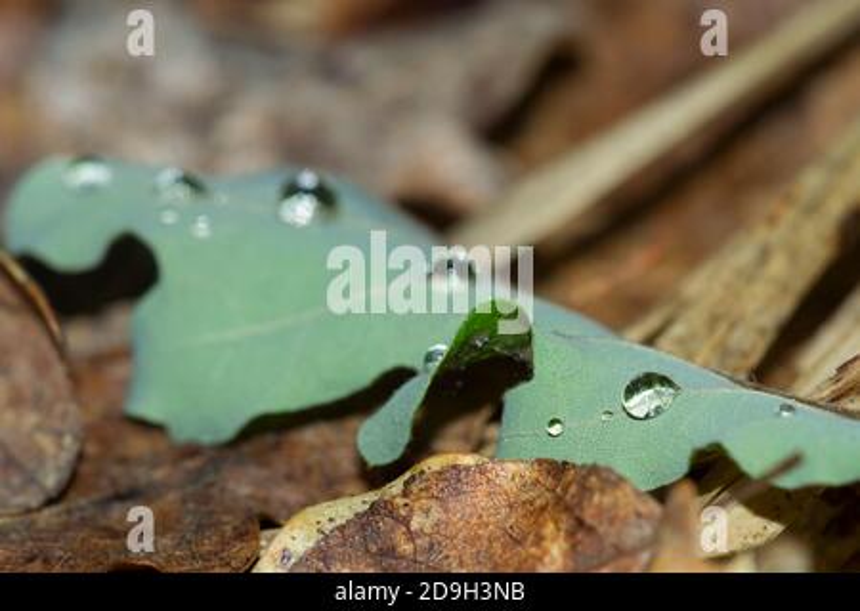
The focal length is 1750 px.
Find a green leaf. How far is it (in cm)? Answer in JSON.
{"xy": [230, 285], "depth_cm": 16.3}
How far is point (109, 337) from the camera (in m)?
0.184
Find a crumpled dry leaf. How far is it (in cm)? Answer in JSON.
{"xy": [474, 524], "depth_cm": 12.9}
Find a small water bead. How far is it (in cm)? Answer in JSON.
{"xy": [648, 396], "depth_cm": 13.7}
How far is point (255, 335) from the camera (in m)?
0.158
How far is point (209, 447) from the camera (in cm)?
15.7
